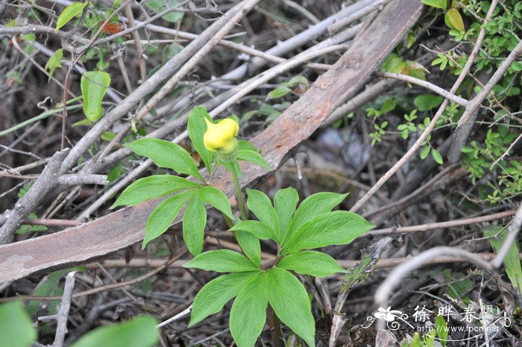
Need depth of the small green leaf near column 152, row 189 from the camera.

36.1 in.

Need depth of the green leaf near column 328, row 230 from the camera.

35.1 in.

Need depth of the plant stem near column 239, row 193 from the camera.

37.7 in.

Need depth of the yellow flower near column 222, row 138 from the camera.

34.6 in.

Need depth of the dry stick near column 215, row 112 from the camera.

44.7 in.

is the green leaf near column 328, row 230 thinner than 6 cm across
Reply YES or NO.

YES.

